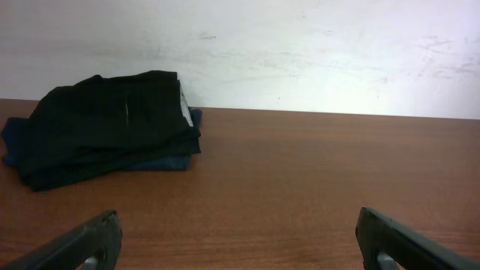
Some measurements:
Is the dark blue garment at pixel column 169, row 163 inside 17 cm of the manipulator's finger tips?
no
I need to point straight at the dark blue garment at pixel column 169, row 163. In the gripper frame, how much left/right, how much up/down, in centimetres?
11.4 cm to the left, then 13.8 cm down
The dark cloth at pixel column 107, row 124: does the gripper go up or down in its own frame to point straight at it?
down
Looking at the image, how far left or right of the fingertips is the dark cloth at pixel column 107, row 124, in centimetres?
21.3 cm to the left
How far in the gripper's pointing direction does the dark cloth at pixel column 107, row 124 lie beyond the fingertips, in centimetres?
28.3 cm
